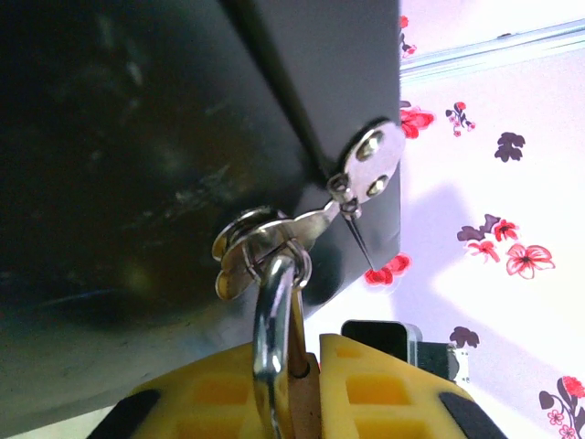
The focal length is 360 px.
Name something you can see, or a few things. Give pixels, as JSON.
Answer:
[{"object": "latch", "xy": [260, 247]}]

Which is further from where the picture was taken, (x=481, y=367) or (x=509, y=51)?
(x=509, y=51)

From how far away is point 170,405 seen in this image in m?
0.059

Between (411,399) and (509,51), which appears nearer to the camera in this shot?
(411,399)

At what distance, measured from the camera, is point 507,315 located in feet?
1.845

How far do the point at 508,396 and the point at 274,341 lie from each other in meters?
0.632

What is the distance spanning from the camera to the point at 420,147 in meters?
0.669

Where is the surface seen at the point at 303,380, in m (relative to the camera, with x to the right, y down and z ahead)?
(0.002, 0.035, 0.078)

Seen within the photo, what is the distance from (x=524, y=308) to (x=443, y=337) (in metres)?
0.131

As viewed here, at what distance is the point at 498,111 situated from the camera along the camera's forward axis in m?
0.647

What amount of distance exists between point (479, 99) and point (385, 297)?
406mm

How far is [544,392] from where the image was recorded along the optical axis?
0.524 meters

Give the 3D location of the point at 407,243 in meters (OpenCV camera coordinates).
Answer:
(0.202, 0.043, 0.631)

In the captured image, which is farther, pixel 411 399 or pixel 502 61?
pixel 502 61

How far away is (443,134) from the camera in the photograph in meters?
0.663

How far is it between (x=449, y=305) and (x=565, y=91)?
1.412ft

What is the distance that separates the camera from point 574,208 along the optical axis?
0.576m

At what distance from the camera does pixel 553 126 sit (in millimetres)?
616
